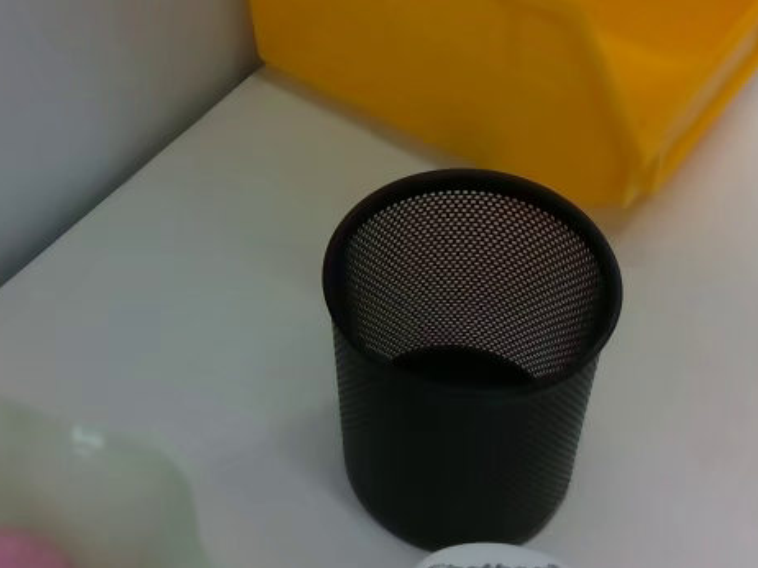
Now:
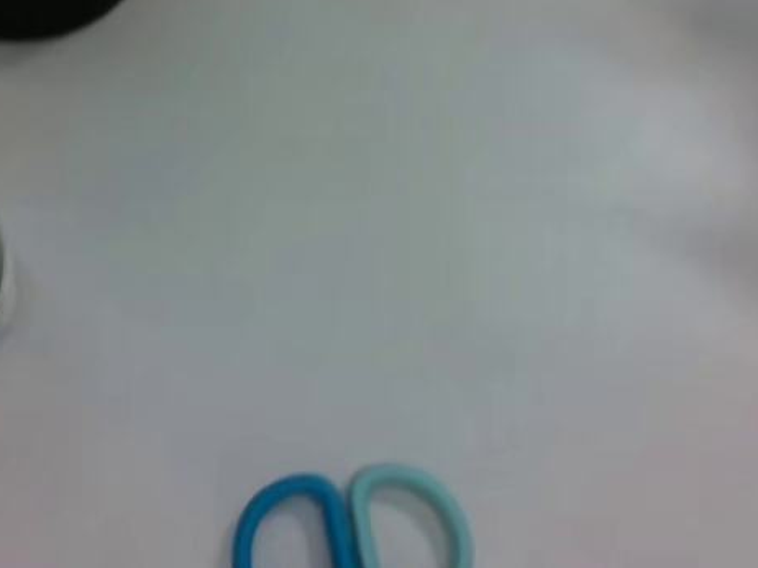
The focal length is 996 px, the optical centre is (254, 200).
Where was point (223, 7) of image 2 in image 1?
[645, 521]
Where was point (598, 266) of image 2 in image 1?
out of view
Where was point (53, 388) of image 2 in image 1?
out of view
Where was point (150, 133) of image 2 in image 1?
out of view
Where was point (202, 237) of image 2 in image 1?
out of view
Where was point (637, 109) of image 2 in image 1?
out of view
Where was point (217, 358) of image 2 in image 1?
out of view
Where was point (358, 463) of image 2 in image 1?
out of view
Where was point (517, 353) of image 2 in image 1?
out of view
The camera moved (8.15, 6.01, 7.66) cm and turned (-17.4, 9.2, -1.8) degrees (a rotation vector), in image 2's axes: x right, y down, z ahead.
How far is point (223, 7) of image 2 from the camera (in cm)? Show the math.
Match in image 1: (645, 521)
Lens distortion: small
Without the rotation = (645, 521) rotated by (17.4, -9.2, 1.8) degrees = (450, 209)
Parallax in x = 450 − 223 = 227 px
Pixels from centre = 450 − 254 = 196 px
Depth = (focal length × move right − pixels from centre × move ahead) / parallax = (996 × 8.15 − 196 × 7.66) / 227 = (8117.4 − 1501.36) / 227 = 6616.04 / 227 = 29.1 cm
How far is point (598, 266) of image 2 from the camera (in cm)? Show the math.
Match in image 1: out of view, so can't triangulate
Depth by eye ≈ 26.2 cm
